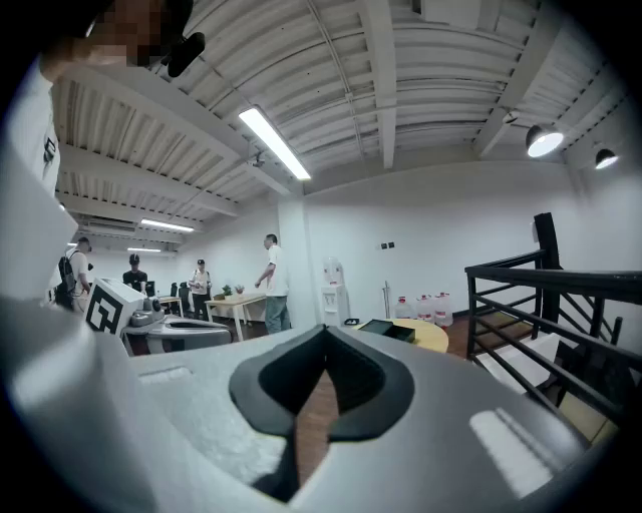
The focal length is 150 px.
Depth estimate for the spot at (231, 226), please.
a: 23.7 feet
b: 10.9 feet
-> b
Can you tell how far the spot at (417, 203) is from the camera?
a: 6.8 feet
b: 14.5 feet
-> a
So how far away from us is the spot at (255, 281) in this picture?
a: 18.7 feet
b: 2.8 feet
c: 5.3 feet
d: 9.9 feet
-> d
Is it more than 4 feet from the camera to the spot at (278, 174)?
a: No
b: Yes
-> b
I'd like to know the distance between the spot at (222, 295) and the spot at (278, 174).
a: 36.3 feet
b: 7.6 feet
c: 21.5 feet
d: 12.8 feet
-> b
How far does the spot at (222, 295) lie from the point of view of this shot?
a: 2.4 feet
b: 7.8 feet
c: 3.6 feet
d: 5.3 feet
-> b
Estimate the distance between the camera and the spot at (411, 299).
a: 10.6 feet
b: 4.4 feet
c: 6.8 feet
d: 16.6 feet
-> c
The spot at (417, 203) and the spot at (411, 299): distance?
a: 6.9 feet
b: 4.8 feet
-> b
